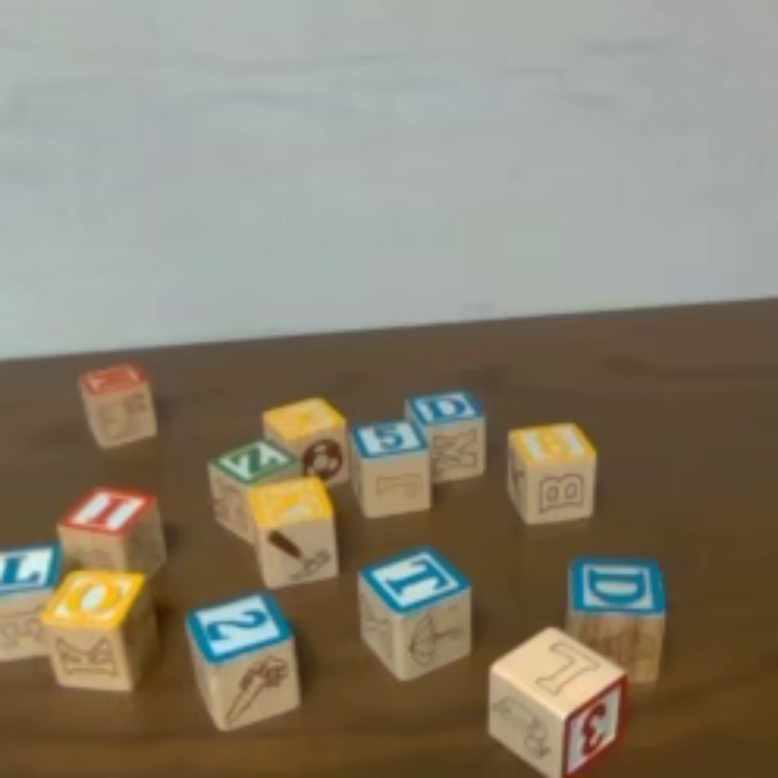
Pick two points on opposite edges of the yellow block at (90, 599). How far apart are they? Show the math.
True size ≈ 2.9 cm
Endpoints: (54, 599), (136, 599)
Size in the image = 136 − 54 = 82 px
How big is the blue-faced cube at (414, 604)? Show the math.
True size ≈ 4.2 cm
Endpoints: (411, 553), (419, 676)
Size in the image = √((419 − 411)² + (676 − 553)²) = 123 px
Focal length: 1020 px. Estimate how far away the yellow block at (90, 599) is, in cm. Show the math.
Distance from the camera = focal length × true size ÷ size in the image = 1020 × 2.9 ÷ 82 = 36.1 cm
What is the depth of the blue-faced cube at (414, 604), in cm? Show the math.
Distance from the camera = focal length × true size ÷ size in the image = 1020 × 4.2 ÷ 123 = 34.8 cm
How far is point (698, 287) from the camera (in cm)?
62.3
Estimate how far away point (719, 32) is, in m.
0.550
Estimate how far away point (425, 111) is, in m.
0.561
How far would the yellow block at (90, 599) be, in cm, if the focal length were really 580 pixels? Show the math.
Distance from the camera = focal length × true size ÷ size in the image = 580 × 2.9 ÷ 82 = 20.5 cm
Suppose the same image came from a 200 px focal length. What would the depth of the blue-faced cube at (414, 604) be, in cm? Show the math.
Distance from the camera = focal length × true size ÷ size in the image = 200 × 4.2 ÷ 123 = 6.8 cm
